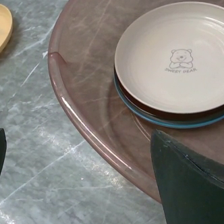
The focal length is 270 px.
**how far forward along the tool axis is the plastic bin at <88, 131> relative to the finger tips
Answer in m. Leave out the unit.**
0.056

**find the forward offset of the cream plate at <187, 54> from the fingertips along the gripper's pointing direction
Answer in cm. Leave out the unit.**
23.3

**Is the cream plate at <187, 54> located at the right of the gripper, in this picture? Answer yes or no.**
yes

